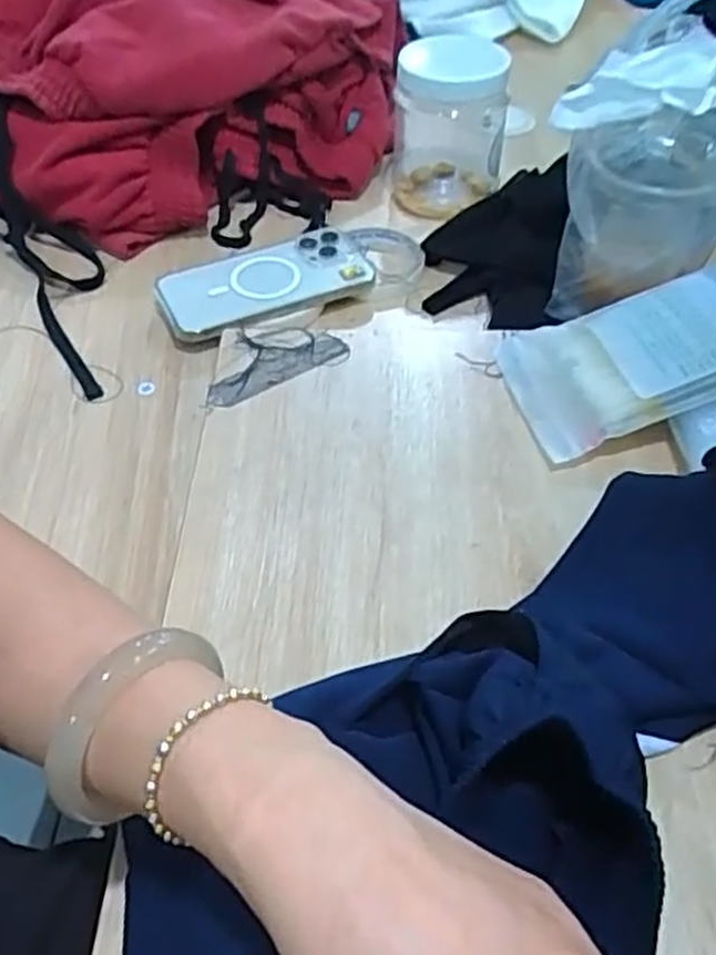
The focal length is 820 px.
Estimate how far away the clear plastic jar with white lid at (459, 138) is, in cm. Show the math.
Edges: (453, 35), (441, 220)
True size ≈ 16.5 cm
Size in the image = √((453 - 441)² + (220 - 35)²) = 185 px
Distance = focal length · true size / size in the image = 820 · 16.5 / 185 = 73.1 cm
